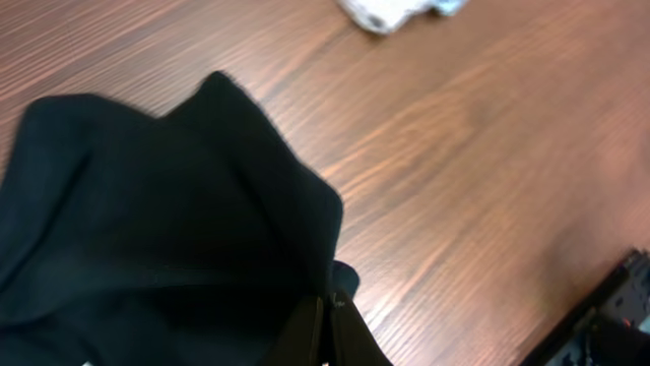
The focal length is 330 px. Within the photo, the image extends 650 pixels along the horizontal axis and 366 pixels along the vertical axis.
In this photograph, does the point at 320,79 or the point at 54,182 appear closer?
the point at 54,182

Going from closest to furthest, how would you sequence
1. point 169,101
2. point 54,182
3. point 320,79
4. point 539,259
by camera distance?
1. point 54,182
2. point 169,101
3. point 320,79
4. point 539,259

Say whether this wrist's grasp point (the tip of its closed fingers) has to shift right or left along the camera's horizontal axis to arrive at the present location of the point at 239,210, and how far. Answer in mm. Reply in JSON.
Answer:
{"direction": "left", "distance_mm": 85}

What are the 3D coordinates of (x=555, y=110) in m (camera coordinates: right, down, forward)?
(0.309, -0.100, 0.442)

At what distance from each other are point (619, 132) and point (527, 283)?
0.858 ft

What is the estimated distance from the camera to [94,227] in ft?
0.932

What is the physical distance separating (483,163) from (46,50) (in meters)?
0.475

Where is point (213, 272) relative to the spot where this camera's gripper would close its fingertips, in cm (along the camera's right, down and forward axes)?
(-10.7, 5.1, 21.9)

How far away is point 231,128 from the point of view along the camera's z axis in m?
0.329

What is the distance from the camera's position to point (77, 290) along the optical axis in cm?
27.7

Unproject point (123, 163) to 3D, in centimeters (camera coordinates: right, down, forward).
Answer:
(-18.3, -1.9, 29.5)

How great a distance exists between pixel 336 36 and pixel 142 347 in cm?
36.3

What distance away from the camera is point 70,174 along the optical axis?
281mm

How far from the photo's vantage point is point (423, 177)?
393 mm

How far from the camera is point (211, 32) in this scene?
328mm

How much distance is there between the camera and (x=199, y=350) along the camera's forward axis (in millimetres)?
309

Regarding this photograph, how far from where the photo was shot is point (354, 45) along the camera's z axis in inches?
14.45

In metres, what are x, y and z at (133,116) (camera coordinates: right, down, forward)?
(-0.180, -0.063, 0.306)

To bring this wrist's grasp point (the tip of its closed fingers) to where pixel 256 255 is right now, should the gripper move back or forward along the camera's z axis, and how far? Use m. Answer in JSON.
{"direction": "forward", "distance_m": 0.232}

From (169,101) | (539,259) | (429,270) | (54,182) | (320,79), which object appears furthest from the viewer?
(539,259)

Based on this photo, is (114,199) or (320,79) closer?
(114,199)

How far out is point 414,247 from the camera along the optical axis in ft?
1.288

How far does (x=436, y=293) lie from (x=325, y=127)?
241 mm

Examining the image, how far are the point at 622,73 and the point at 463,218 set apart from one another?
0.332m

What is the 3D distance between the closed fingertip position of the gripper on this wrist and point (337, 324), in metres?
0.027

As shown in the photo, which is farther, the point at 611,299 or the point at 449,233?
the point at 611,299

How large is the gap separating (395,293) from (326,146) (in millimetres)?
189
